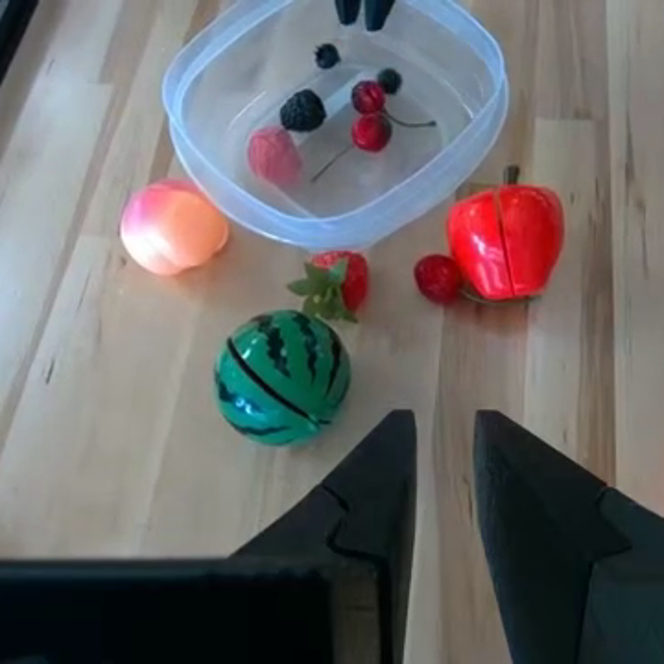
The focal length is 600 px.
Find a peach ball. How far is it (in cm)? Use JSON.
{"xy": [172, 225], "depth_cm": 30.6}
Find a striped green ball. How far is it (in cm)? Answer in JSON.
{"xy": [283, 375], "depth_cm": 25.0}
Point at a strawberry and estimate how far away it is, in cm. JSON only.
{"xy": [336, 283], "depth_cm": 30.0}
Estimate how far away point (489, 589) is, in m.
0.265
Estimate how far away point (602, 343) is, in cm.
30.3
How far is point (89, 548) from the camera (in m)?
0.285
